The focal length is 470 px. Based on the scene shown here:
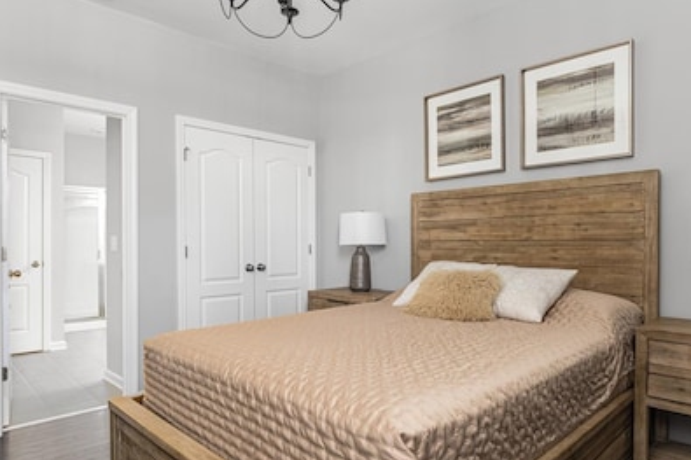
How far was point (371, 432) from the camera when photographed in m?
1.06

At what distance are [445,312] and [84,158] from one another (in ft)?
20.6

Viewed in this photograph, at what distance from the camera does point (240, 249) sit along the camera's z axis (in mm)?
3965

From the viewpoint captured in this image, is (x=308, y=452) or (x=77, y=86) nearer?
(x=308, y=452)

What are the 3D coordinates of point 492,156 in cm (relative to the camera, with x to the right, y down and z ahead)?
(101, -49, 315)

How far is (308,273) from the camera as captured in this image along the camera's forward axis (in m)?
4.45

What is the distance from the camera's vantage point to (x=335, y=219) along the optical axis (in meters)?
4.40

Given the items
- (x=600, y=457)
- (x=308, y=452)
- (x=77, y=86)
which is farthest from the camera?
(x=77, y=86)

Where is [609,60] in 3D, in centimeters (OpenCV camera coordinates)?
(149, -95, 259)

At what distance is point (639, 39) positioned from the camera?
2.52 metres

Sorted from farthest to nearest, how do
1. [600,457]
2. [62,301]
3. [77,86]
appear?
[62,301]
[77,86]
[600,457]

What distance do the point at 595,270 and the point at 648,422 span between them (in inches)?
33.4

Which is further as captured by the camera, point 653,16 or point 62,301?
point 62,301

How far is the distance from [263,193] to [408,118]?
4.61ft

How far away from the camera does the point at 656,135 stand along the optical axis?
244 cm

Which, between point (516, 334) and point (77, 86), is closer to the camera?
point (516, 334)

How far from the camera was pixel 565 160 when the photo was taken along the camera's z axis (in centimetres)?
276

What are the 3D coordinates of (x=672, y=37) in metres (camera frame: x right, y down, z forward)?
(1.71, -1.00, 2.40)

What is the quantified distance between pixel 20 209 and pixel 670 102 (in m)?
5.60

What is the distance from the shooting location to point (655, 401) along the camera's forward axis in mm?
2001

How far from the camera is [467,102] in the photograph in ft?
10.8

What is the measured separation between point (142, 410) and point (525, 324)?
176cm

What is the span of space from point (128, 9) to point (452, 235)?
2.73 meters
